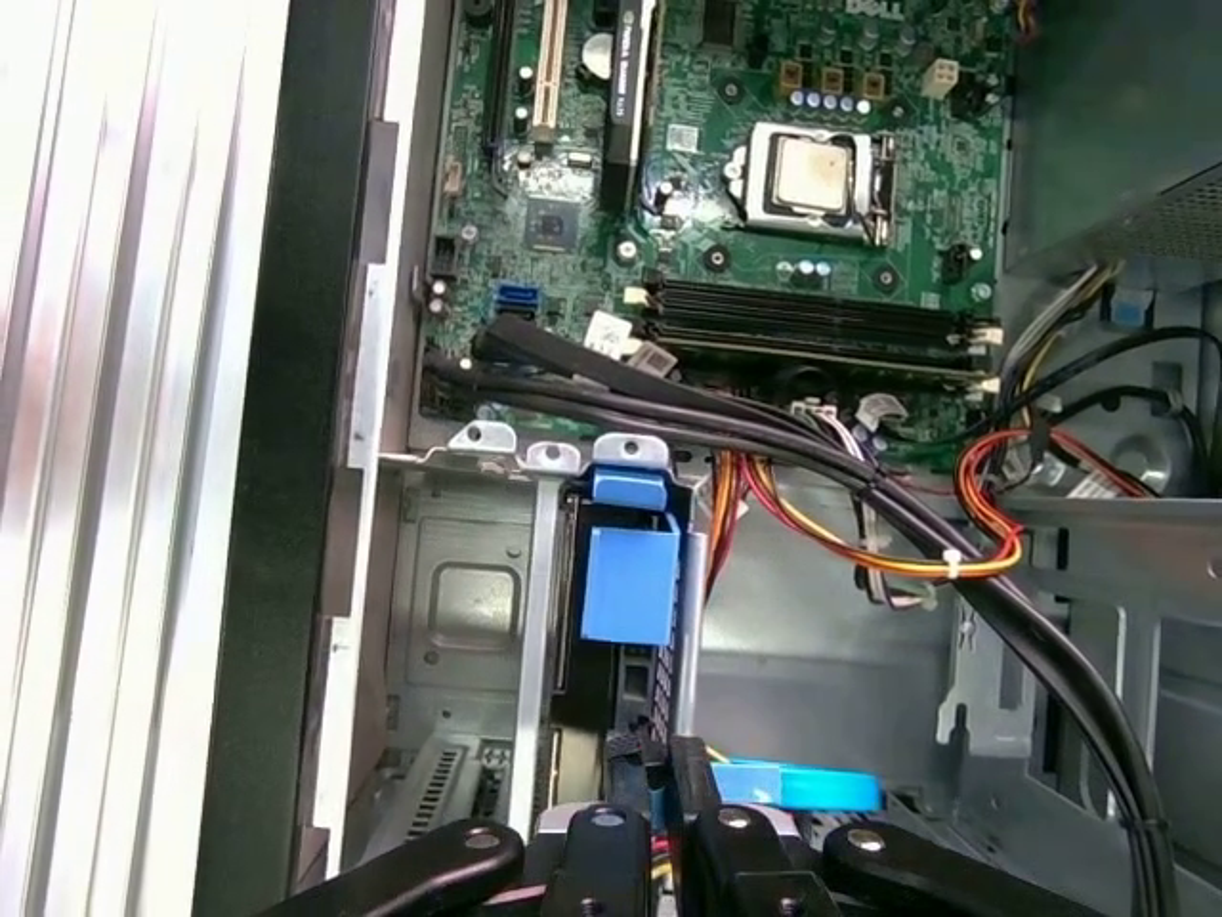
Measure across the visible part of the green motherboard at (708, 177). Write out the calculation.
Real span ≈ 24.7 cm
Edges: (440, 177), (1001, 177)
Apparent span = 1001 - 440 = 561 px
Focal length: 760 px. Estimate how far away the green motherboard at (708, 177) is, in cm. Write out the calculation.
Distance = focal length * real span / apparent span = 760 * 24.7 / 561 = 33.5 cm
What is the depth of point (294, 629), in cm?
15.3
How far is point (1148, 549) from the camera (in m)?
0.23
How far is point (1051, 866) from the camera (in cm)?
26.6
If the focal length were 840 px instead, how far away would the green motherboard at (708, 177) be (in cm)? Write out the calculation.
Distance = focal length * real span / apparent span = 840 * 24.7 / 561 = 37.0 cm
